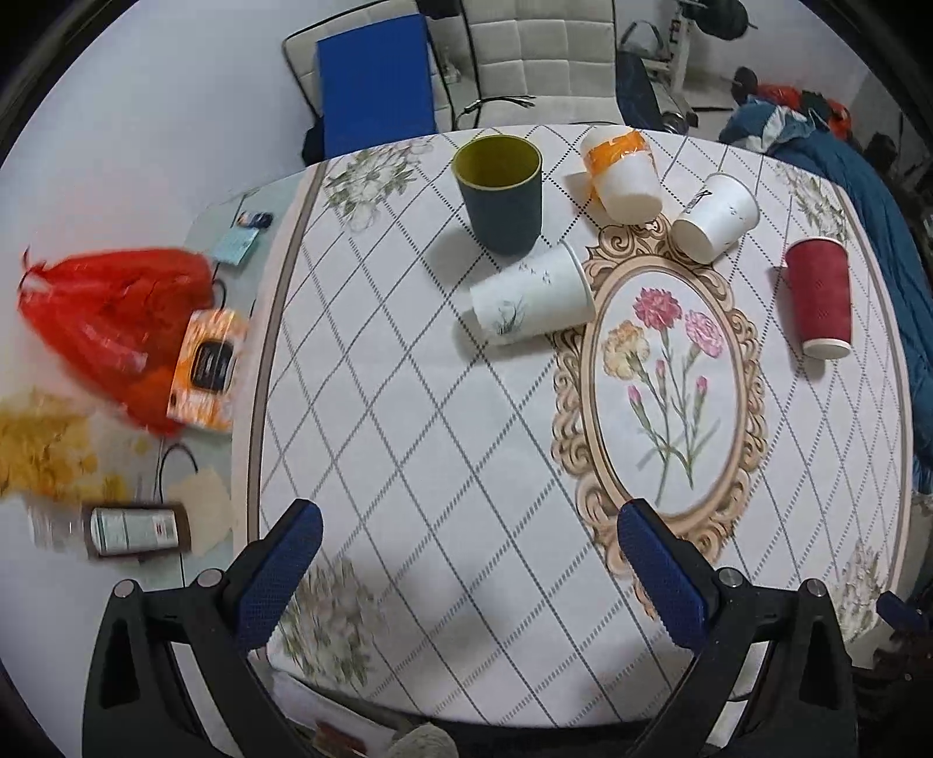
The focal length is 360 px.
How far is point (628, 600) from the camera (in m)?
0.250
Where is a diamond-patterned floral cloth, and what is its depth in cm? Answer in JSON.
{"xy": [416, 432], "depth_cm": 31.4}
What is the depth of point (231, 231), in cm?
41.8
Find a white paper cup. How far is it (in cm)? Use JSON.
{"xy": [542, 293], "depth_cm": 25.3}
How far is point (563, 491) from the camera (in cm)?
28.1
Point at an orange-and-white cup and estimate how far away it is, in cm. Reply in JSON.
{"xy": [617, 154], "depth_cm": 26.0}
